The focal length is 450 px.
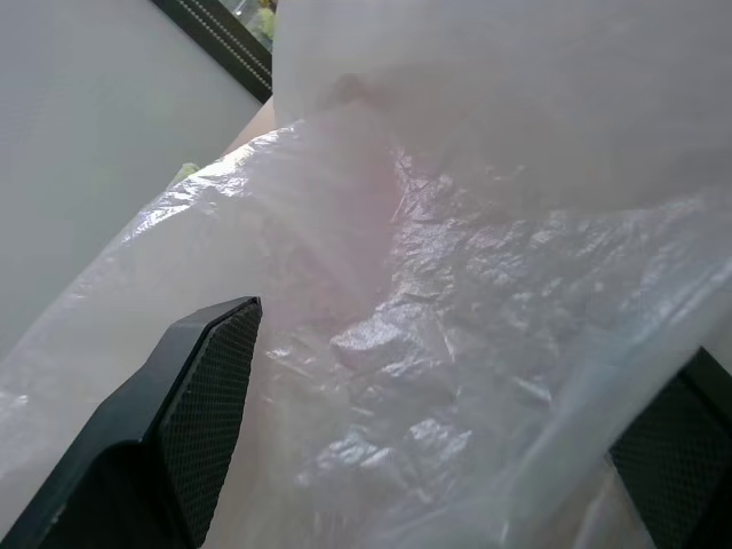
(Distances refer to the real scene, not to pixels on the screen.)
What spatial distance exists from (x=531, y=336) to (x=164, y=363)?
62 millimetres

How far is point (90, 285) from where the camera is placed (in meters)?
0.14

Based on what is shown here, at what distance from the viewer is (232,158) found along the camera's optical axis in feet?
0.49

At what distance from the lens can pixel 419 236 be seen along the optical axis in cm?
11.7

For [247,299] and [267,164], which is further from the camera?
[267,164]

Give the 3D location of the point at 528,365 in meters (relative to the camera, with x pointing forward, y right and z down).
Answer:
(0.080, 0.029, 0.015)

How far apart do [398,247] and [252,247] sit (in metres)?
0.04

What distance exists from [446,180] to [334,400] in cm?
6.4

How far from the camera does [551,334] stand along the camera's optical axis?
0.08m

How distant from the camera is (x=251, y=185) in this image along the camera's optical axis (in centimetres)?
13.6

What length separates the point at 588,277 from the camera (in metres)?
0.08

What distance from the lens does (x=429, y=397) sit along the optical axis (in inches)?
3.39

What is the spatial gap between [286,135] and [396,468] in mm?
111

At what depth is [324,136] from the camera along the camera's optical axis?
0.488 feet

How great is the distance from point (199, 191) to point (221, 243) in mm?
21

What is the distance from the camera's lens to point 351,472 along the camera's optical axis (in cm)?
8.2

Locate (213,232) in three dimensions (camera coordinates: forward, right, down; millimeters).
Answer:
(131, -44, -13)

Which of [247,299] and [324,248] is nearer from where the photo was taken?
[247,299]

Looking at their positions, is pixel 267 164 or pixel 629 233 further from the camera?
pixel 267 164

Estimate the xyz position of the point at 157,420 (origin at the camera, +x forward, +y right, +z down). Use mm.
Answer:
(59, -27, 19)

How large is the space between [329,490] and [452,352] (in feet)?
0.11
